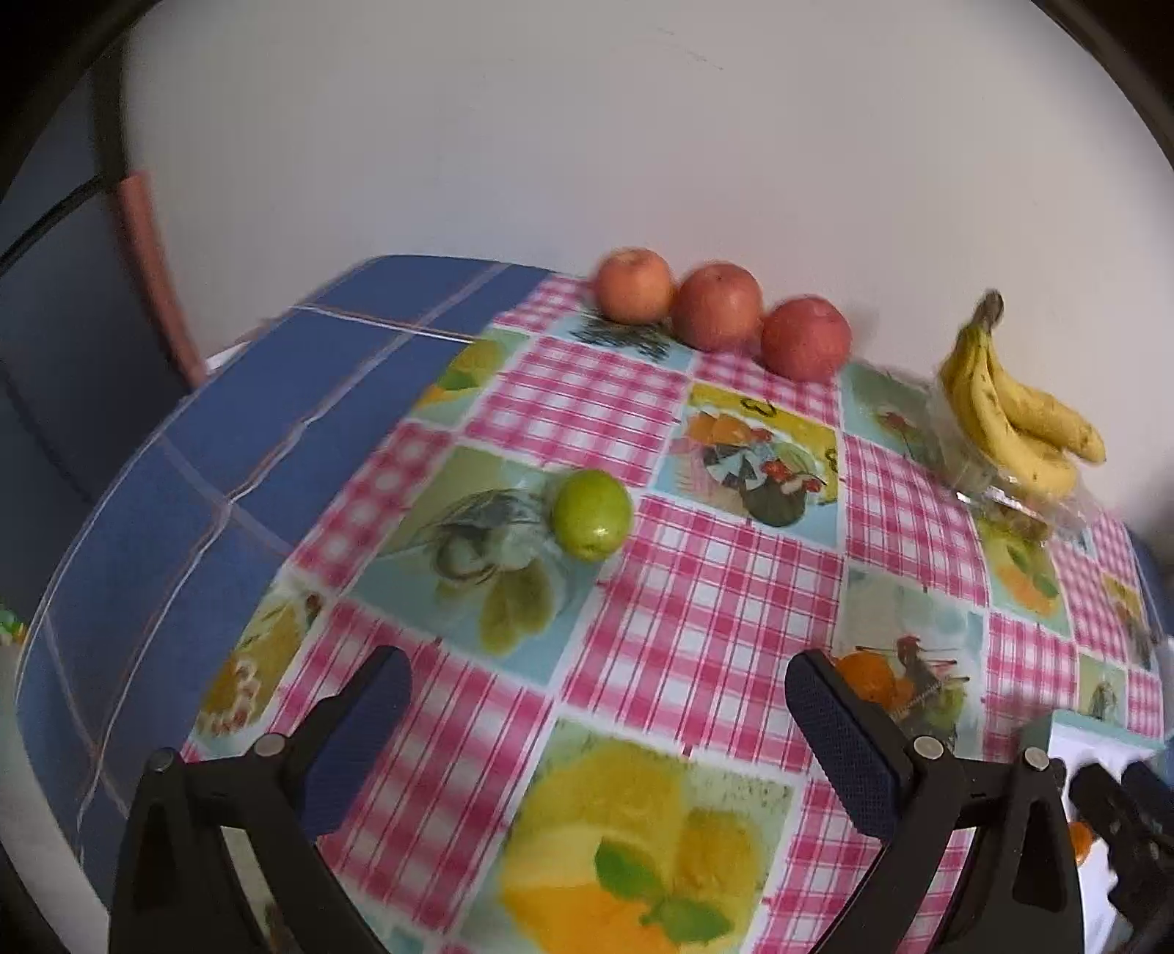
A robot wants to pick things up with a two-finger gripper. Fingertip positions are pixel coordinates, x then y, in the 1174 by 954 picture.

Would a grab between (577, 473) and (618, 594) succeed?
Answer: Yes

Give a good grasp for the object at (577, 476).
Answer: [[533, 525], [651, 535]]

